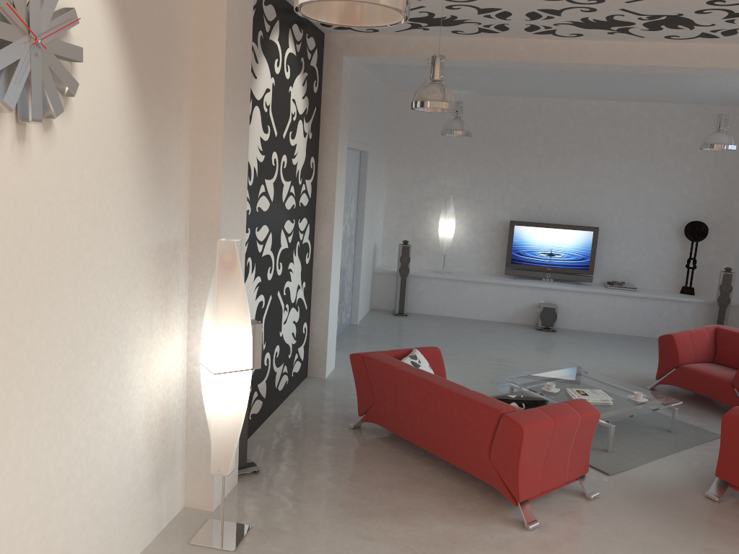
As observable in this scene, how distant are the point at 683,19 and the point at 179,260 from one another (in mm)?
4156

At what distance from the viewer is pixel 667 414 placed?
639 cm

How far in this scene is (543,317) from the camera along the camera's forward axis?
9.59m

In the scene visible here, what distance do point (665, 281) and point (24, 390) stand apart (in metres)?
9.66

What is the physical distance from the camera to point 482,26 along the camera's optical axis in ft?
18.2

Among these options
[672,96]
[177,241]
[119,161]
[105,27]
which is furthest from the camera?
[672,96]

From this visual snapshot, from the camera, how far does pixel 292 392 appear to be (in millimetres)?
6334

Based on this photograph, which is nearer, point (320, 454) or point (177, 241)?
point (177, 241)

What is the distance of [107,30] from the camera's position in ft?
9.40

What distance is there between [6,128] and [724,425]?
481 centimetres

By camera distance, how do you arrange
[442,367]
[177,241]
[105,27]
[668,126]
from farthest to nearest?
[668,126] → [442,367] → [177,241] → [105,27]

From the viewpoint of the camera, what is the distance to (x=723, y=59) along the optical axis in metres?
5.64

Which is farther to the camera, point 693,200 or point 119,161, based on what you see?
point 693,200

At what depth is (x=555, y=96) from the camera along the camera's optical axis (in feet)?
31.9

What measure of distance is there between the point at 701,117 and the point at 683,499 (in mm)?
6950

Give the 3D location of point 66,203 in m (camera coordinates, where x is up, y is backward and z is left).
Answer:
(0.31, -2.70, 1.28)

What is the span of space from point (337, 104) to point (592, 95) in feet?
15.7

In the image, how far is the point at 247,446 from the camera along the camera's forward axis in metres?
4.59

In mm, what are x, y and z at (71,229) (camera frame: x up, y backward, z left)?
(203, -2749, 1279)

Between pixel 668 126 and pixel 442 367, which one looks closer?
pixel 442 367

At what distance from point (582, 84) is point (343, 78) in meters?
3.69

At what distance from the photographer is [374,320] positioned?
9.59 meters

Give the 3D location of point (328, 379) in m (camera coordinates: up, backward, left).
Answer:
(-1.09, -6.77, 0.43)
